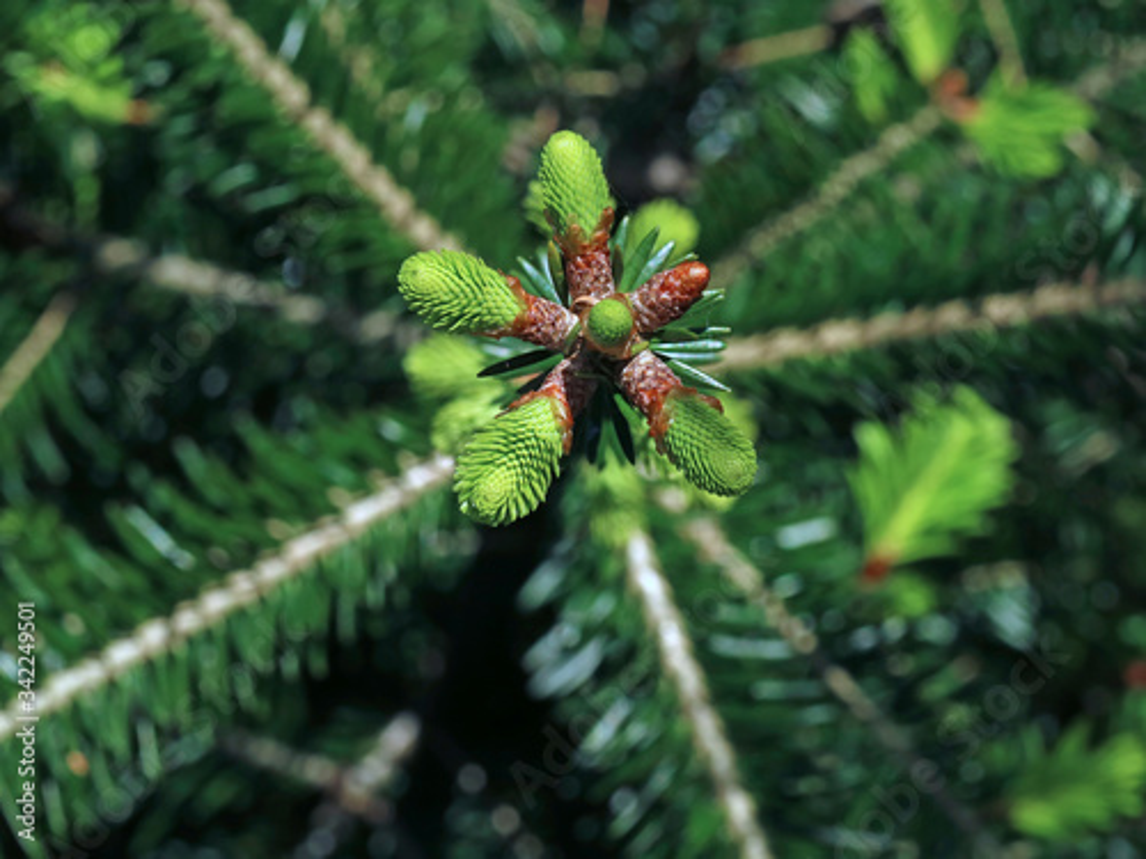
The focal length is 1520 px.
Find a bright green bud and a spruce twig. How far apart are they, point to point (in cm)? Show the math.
Bright green bud: pixel (509, 463), depth ≈ 18.9 cm
Spruce twig: pixel (828, 193), depth ≈ 26.8 cm
Offset across the image ≈ 7.0 cm
Depth offset = 26.8 - 18.9 = 7.9 cm
Distance = sqrt(offset across the image^2 + depth offset^2) = sqrt(7.0^2 + 7.9^2) = 10.6 cm
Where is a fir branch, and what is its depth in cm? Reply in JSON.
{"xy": [817, 658], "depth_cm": 26.0}
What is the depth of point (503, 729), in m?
0.325
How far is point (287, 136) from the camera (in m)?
0.244
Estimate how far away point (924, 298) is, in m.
0.250
